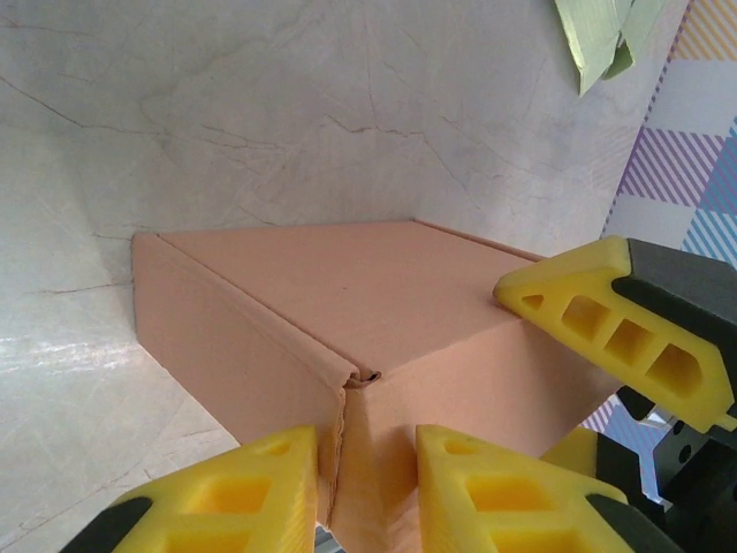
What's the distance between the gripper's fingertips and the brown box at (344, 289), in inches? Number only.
1.9
